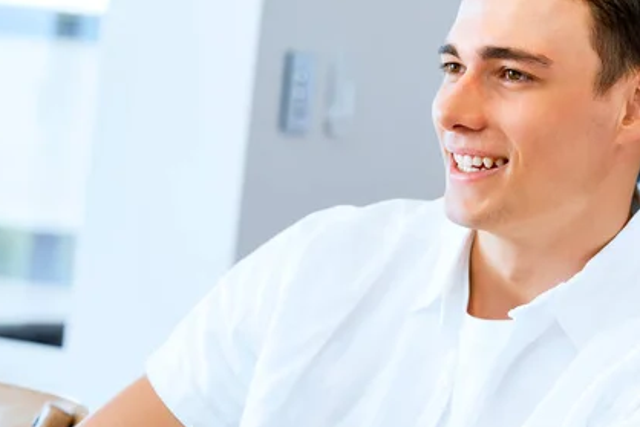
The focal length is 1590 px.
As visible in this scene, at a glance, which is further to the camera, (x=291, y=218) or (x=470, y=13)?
(x=291, y=218)

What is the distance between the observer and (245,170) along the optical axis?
2.41 m

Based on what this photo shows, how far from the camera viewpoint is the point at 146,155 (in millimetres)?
2536

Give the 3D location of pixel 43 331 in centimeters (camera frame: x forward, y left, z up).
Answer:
(289, 51, -22)

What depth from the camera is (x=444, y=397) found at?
1613 mm

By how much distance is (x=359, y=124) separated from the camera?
2.68m

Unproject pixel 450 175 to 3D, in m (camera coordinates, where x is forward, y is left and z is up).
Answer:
(1.63, -0.13, 0.04)

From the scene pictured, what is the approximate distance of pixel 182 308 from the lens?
250cm

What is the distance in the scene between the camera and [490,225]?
63.8 inches

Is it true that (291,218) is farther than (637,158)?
Yes

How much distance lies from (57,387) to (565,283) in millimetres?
1402

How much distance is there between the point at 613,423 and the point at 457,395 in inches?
7.6

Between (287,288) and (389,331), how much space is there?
0.12 metres

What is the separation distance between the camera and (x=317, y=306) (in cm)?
170

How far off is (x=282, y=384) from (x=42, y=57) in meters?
1.44

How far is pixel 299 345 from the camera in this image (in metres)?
1.68

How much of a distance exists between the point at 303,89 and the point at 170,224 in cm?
30

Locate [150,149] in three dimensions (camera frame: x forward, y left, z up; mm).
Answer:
(2532, 271, 103)

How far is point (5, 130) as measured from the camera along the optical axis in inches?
117

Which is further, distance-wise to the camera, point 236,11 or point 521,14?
point 236,11

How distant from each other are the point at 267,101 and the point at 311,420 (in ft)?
2.90
